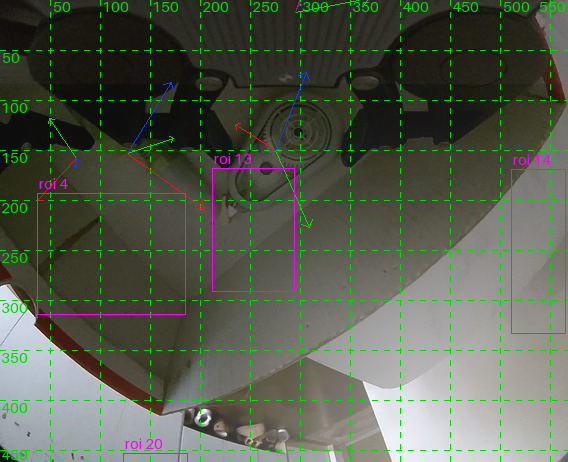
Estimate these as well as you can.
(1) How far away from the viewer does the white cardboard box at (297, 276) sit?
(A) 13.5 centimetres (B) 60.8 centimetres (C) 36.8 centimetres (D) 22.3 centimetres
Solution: (A) 13.5 centimetres
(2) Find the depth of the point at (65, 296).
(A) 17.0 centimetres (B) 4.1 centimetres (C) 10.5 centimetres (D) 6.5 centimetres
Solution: (C) 10.5 centimetres
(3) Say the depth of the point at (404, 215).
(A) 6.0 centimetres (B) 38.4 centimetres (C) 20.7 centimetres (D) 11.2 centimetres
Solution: (D) 11.2 centimetres
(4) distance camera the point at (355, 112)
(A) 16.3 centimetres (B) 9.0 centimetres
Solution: (A) 16.3 centimetres
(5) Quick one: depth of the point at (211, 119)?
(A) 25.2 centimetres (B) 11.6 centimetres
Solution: (B) 11.6 centimetres
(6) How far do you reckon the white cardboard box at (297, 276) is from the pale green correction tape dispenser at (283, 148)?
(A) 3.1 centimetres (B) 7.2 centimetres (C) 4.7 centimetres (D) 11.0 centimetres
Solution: (B) 7.2 centimetres
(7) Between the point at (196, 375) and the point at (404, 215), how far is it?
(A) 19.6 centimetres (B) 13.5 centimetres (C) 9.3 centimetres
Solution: (B) 13.5 centimetres
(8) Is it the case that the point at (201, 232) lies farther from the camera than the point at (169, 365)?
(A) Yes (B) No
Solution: (A) Yes
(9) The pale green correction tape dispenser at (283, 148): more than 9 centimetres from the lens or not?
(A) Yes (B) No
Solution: (A) Yes
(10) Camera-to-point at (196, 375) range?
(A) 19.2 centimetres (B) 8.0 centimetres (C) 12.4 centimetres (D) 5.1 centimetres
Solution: (C) 12.4 centimetres
